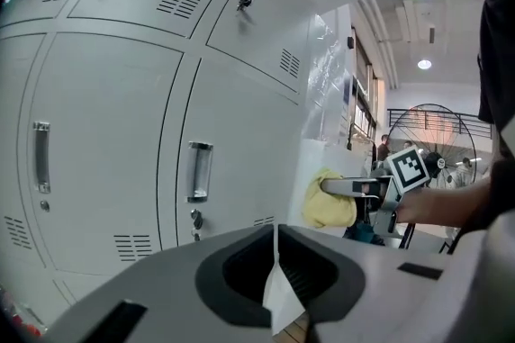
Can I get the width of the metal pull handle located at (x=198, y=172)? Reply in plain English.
In reality, the metal pull handle located at (x=198, y=172) is 4.1 cm wide.
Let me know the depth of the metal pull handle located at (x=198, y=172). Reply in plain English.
The estimated depth of the metal pull handle located at (x=198, y=172) from the camera is 22.3 cm.
